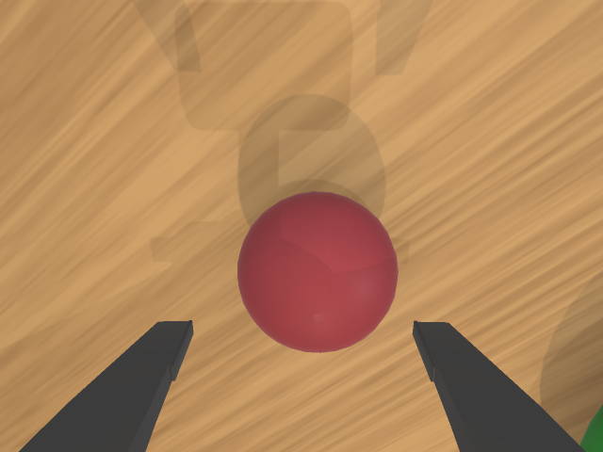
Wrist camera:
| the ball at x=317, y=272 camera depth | 12.8 cm |
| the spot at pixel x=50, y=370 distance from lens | 21.5 cm |
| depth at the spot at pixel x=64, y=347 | 20.9 cm |
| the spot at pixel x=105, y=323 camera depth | 20.3 cm |
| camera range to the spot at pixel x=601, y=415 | 17.9 cm |
